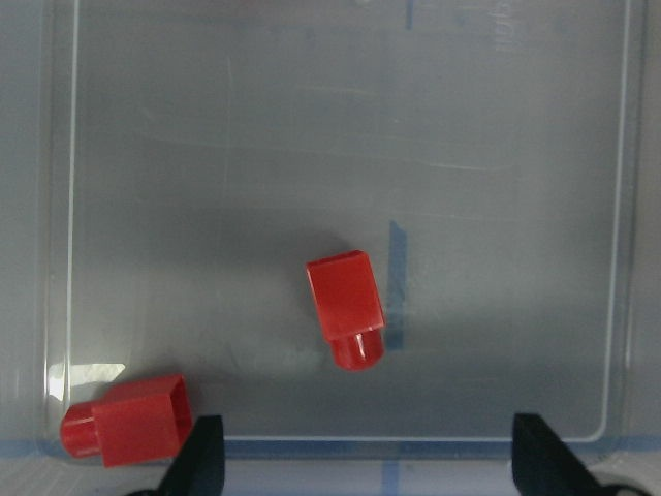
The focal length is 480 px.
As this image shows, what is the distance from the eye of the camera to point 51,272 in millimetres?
255

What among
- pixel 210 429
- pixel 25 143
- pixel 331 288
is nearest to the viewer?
pixel 210 429

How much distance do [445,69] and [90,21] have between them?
0.636 ft

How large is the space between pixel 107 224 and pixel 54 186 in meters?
0.03

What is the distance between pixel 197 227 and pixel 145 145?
2.05 inches

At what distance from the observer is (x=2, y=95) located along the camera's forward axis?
0.25 m

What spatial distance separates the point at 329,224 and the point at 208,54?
11.3 cm

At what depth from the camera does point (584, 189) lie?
279 mm

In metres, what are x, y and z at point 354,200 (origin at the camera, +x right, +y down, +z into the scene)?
(0.011, -0.026, 0.268)

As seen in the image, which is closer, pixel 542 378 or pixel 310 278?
pixel 310 278

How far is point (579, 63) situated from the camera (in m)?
0.28

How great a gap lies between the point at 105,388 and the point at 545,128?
0.29 metres

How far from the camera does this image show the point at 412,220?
0.891 feet

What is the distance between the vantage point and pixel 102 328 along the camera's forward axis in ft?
0.85

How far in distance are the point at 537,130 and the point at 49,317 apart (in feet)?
0.95

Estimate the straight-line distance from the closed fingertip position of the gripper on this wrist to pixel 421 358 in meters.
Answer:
0.12

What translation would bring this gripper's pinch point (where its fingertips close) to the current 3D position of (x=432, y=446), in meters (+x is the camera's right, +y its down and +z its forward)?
(0.045, 0.057, 0.116)

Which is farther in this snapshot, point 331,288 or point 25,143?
point 25,143

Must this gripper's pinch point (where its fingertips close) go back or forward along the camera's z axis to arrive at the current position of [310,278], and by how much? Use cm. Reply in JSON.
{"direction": "forward", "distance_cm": 6.9}

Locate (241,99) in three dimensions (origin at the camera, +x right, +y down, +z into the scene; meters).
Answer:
(-0.051, -0.081, 0.261)

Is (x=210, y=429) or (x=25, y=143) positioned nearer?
(x=210, y=429)

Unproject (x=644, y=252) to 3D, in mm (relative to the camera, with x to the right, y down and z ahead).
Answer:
(184, 3, 283)

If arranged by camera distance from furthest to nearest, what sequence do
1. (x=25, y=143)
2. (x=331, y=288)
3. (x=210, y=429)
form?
(x=25, y=143), (x=331, y=288), (x=210, y=429)

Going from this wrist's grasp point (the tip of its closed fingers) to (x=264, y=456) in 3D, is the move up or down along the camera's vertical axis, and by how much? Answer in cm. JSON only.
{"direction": "down", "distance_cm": 5.9}

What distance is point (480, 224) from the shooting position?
0.903 feet

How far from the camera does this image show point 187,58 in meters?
0.26

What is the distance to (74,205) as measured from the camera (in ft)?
0.84
